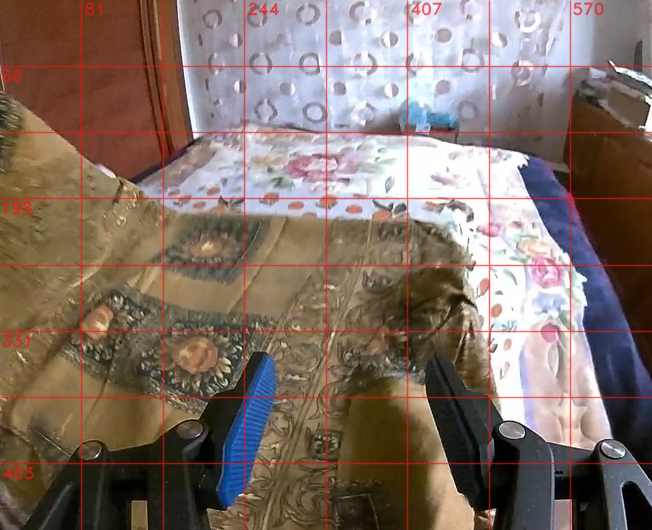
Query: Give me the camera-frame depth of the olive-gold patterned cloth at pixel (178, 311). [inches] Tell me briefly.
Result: Looks like 10.9 in.
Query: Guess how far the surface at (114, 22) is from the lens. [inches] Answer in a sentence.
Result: The surface at (114, 22) sits about 35.9 in away.
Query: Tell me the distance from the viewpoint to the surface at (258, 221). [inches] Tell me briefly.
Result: Close to 14.9 in.
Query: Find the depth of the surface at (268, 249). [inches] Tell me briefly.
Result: 13.5 in or so.
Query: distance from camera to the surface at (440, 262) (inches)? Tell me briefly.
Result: Close to 11.3 in.
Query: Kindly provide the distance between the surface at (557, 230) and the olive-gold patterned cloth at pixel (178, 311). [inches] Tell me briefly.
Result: Estimated: 38.4 in.
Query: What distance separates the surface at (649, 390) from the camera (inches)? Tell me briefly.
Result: Around 16.8 in.
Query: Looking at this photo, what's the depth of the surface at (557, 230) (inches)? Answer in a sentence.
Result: Its depth is about 34.2 in.
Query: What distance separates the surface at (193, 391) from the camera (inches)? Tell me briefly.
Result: Estimated at 8.4 in.
